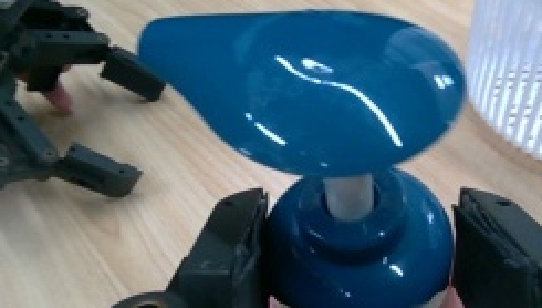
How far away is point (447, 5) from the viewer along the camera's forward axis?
1.178 ft

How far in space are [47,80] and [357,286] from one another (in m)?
0.311

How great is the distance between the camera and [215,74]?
0.063 metres

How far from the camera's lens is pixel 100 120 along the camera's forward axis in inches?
13.58

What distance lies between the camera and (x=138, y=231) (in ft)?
0.888

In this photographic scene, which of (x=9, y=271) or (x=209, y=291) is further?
(x=9, y=271)

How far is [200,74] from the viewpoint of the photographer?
6.4 cm

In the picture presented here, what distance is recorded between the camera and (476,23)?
0.244 meters

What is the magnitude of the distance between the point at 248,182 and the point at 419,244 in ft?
0.679

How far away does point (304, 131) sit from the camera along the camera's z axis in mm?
58

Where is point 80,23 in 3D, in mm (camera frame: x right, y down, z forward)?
(-120, -82, 328)

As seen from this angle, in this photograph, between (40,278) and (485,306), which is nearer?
(485,306)

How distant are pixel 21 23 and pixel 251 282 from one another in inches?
10.64

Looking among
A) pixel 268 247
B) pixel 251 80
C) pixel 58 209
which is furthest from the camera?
pixel 58 209

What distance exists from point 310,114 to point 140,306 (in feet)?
0.120

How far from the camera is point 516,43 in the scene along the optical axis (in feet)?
0.688

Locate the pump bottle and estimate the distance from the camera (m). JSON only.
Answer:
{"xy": [350, 255], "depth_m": 0.071}

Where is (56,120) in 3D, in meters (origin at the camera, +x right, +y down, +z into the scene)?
(-0.148, -0.022, 0.354)
